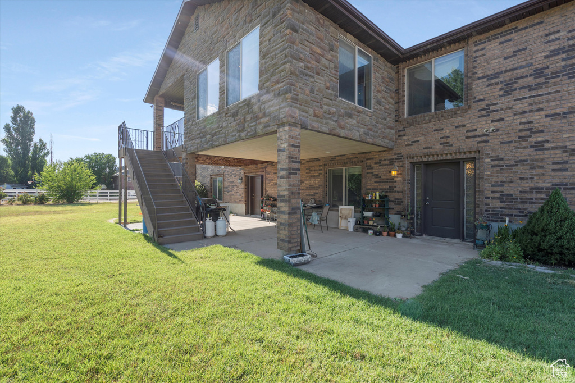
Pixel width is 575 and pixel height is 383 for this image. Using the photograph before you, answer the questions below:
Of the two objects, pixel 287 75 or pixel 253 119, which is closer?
pixel 287 75

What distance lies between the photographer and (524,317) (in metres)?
2.84

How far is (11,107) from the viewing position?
132 feet

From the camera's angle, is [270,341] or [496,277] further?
[496,277]

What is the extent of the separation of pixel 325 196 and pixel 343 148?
2.77m

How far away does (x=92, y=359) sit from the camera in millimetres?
2129

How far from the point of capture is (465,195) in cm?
707

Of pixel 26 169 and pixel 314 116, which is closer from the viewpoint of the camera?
pixel 314 116

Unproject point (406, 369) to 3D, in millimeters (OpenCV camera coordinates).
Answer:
(970, 1445, 2020)

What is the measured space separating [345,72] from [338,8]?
1484 millimetres

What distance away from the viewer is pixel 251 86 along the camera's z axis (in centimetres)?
651

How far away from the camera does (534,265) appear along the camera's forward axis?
4.77 meters

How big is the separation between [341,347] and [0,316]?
376cm

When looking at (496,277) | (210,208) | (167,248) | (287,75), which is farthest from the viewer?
(210,208)

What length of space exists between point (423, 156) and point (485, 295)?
5198 mm

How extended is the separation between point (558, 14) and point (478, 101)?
218cm

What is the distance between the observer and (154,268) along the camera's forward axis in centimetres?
458

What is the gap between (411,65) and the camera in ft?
26.5

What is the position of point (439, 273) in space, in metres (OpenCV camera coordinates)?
(2.74, 1.47, 4.46)

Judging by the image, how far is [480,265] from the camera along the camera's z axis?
4.91m

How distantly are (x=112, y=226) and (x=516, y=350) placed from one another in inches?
462

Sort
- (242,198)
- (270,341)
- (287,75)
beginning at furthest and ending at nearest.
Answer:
(242,198) → (287,75) → (270,341)

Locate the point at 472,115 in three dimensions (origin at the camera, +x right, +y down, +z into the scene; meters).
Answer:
(5.07, -2.07, 6.80)
